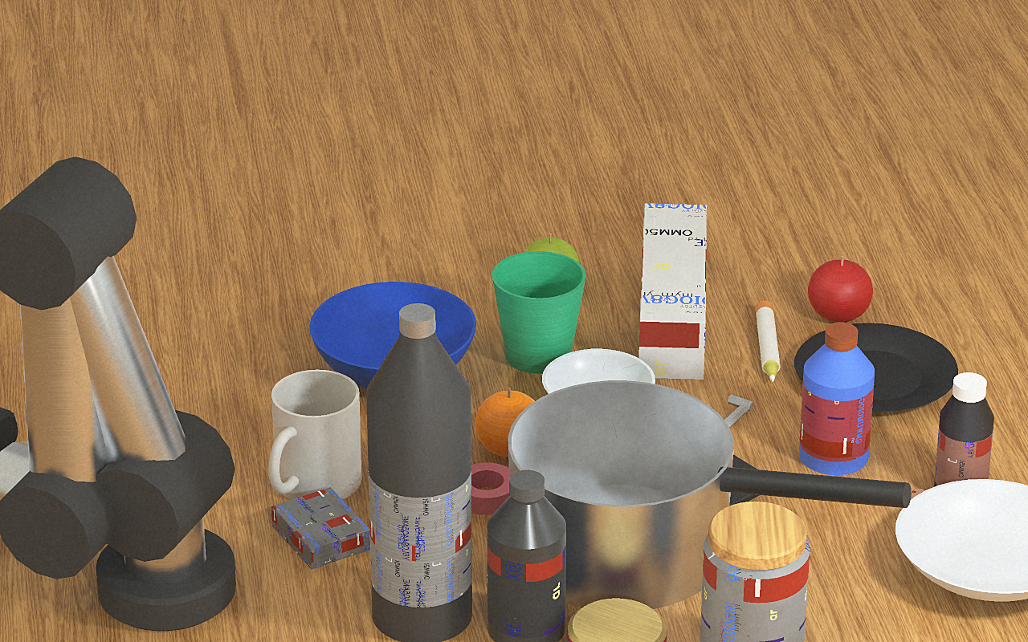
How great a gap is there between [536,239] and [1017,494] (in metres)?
0.668

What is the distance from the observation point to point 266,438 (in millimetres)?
3152

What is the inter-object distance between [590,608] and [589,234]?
0.696m

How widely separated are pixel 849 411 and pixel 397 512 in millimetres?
486

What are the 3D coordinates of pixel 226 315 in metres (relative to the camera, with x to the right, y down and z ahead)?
(-0.289, -0.005, 3.339)

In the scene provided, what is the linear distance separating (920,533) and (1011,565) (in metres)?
0.086

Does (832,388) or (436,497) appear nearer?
(436,497)

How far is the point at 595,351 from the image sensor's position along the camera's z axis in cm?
323.2

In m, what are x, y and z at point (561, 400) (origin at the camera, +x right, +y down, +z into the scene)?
(0.043, 0.072, 3.017)

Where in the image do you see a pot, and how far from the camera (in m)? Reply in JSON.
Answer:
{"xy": [644, 465], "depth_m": 3.066}

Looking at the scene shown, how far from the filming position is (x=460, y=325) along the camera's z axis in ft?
10.679

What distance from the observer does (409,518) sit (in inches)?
110.70

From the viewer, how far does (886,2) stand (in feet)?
12.915

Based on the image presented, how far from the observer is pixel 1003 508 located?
3.023 metres

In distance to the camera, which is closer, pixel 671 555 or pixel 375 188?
pixel 671 555

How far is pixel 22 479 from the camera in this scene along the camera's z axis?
284.0 cm

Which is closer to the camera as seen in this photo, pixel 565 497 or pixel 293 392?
pixel 565 497

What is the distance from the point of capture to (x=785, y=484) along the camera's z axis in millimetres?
2877
